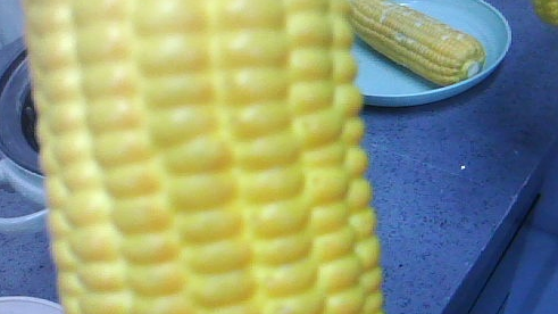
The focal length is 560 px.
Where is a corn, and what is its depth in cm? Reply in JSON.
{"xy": [216, 244], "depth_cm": 7.1}
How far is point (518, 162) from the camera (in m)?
0.440
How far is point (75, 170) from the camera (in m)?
0.072
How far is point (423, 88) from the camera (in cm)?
50.5
